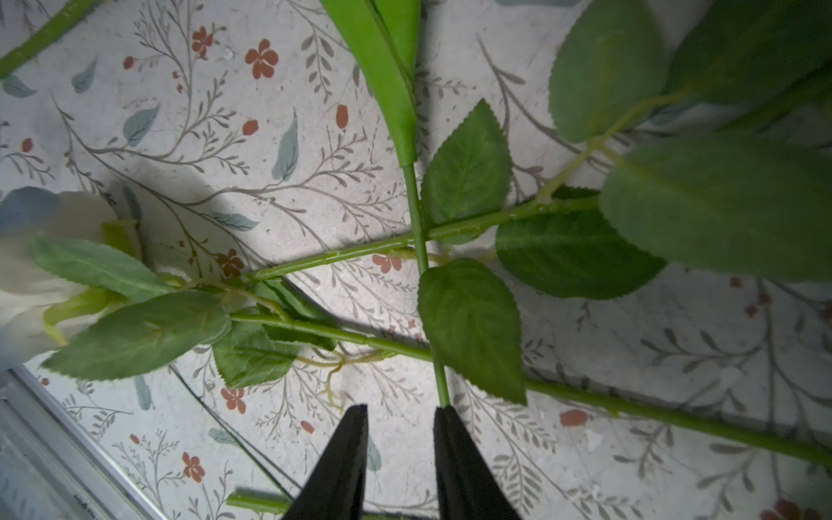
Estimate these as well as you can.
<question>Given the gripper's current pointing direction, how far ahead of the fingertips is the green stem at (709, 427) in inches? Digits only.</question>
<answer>0.3</answer>
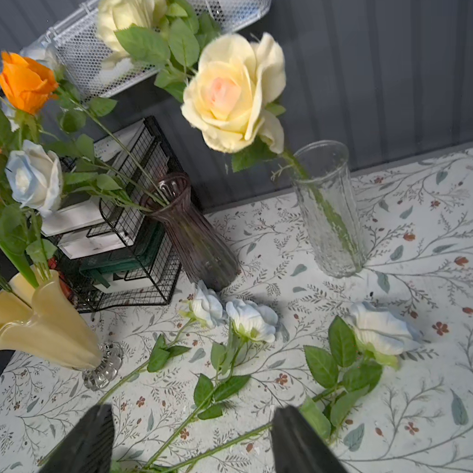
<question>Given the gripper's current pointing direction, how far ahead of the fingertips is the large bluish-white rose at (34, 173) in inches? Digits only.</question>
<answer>11.4</answer>
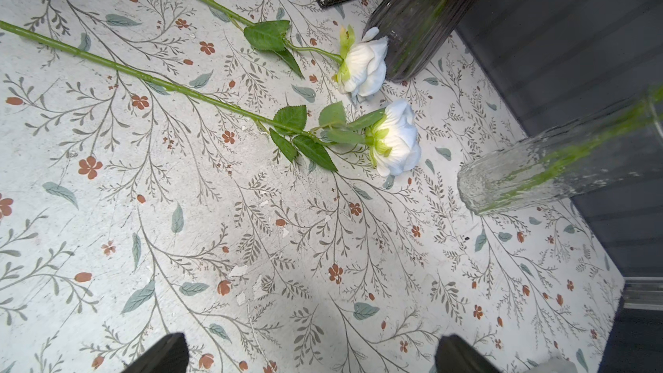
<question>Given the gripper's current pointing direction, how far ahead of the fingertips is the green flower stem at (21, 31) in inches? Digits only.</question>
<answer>8.0</answer>
